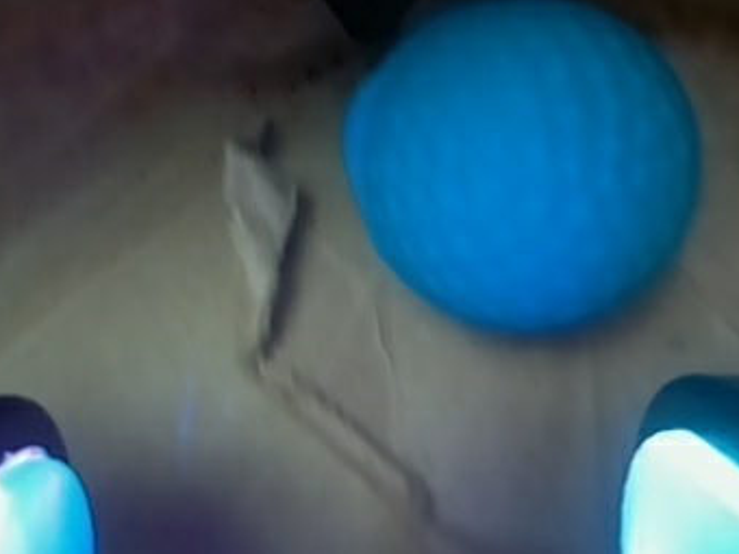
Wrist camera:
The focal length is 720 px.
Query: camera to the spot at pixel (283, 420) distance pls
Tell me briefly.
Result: That's 10.1 centimetres.
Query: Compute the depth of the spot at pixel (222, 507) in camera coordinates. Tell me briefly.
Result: 9.9 centimetres from the camera.
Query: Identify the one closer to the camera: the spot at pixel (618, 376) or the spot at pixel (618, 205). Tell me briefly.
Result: Going with the spot at pixel (618, 205).
